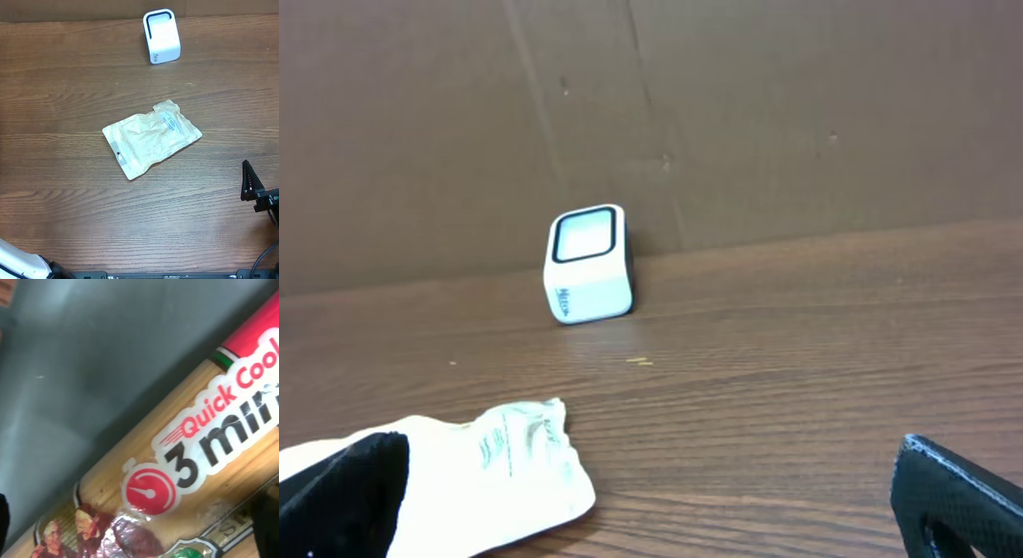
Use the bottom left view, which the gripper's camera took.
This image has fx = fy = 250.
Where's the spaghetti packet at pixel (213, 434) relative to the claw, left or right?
Should be right.
